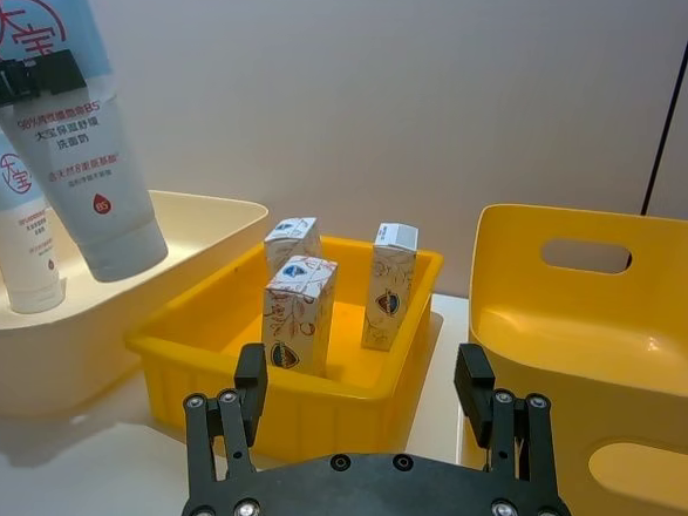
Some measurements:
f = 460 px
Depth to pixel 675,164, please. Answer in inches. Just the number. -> 16.5
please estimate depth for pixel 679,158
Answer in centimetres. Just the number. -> 41.7
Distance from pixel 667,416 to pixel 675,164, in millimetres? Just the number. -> 328
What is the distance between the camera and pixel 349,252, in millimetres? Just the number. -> 478
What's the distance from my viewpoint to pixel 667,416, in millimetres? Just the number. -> 182
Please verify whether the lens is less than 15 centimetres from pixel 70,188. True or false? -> False
